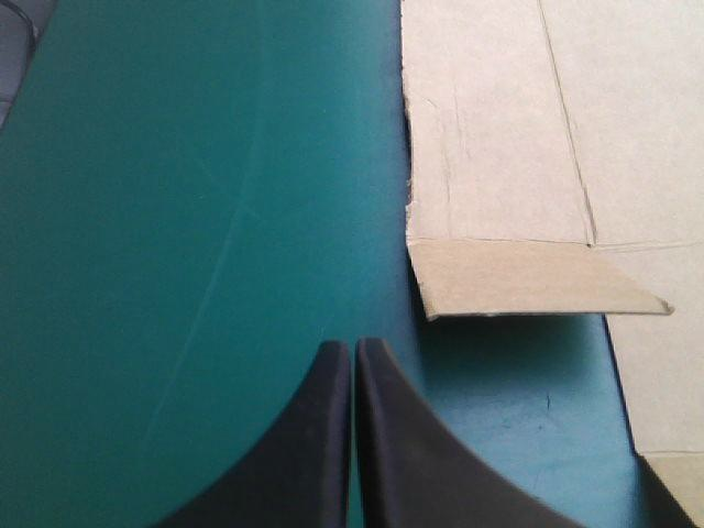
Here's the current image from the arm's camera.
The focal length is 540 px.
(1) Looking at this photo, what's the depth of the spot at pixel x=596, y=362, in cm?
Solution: 26.3 cm
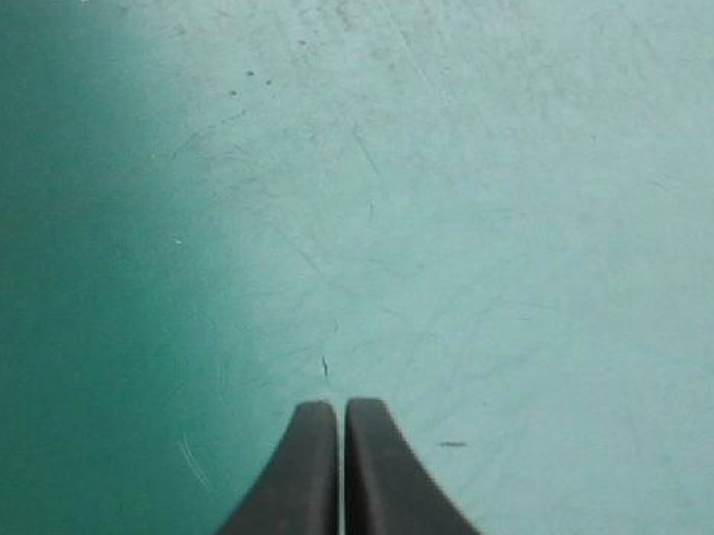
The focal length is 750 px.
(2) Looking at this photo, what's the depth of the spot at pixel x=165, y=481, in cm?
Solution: 25.0 cm
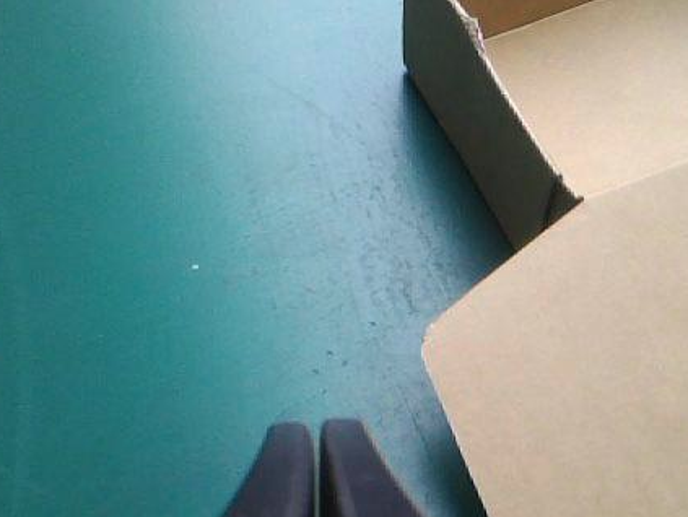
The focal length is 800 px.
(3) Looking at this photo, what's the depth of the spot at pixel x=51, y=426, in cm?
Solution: 43.5 cm
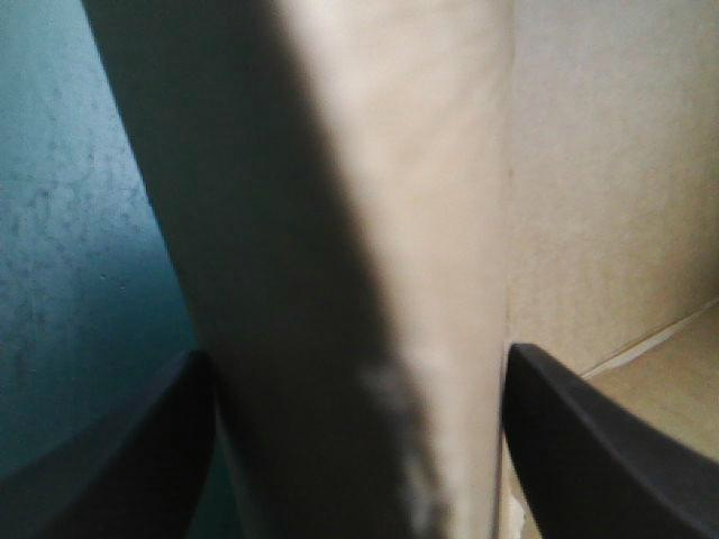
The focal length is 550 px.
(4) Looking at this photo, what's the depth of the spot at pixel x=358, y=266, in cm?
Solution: 9.1 cm
